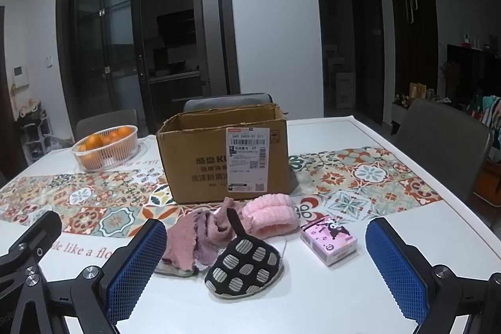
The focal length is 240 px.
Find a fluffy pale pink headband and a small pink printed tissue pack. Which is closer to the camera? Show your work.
Fluffy pale pink headband: pixel (270, 218), depth ~ 34.4 cm
Small pink printed tissue pack: pixel (328, 242), depth ~ 30.6 cm
Comparison: 30.6 < 34.4
Answer: small pink printed tissue pack
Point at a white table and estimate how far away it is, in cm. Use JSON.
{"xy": [302, 303], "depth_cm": 25.1}
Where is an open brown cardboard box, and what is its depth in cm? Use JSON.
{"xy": [223, 161], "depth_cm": 42.9}
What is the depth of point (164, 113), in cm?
356.7
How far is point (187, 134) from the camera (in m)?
0.405
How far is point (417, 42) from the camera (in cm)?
221.3
